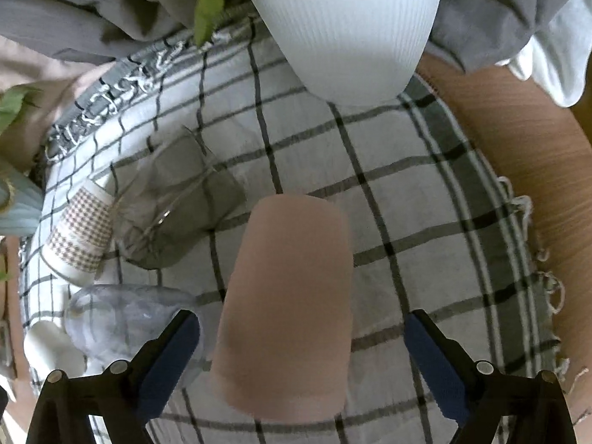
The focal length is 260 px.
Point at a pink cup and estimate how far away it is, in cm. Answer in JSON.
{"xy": [286, 308], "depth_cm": 11.0}
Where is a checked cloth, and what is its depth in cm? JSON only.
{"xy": [424, 219], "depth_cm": 16.5}
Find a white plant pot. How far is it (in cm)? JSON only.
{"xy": [339, 19], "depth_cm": 10.7}
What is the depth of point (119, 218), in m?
0.159
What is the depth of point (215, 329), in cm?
17.9
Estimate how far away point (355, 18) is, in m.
0.105
